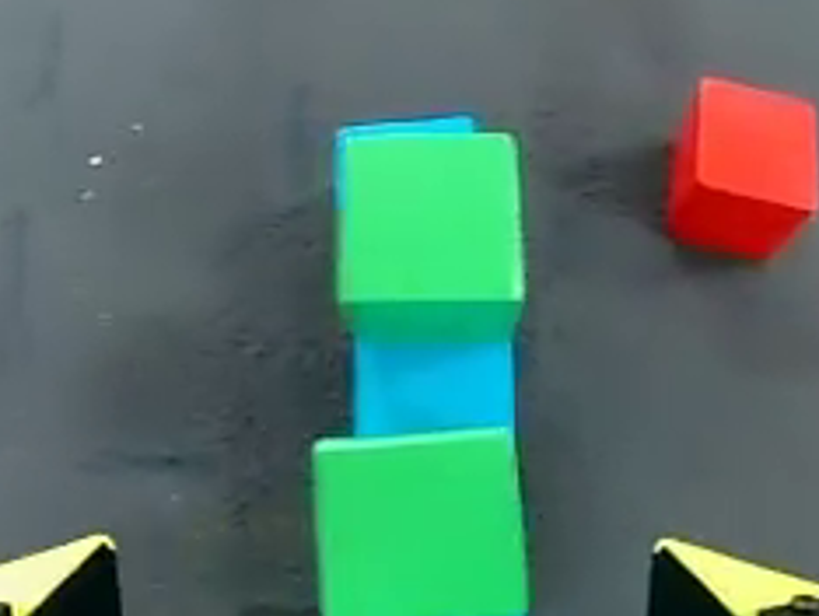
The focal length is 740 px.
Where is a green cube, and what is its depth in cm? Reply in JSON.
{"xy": [421, 519], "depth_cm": 10.7}
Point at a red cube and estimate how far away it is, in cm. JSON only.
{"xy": [747, 159], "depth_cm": 15.0}
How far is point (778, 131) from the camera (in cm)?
15.2
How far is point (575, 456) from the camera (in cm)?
16.3
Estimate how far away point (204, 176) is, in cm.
19.5
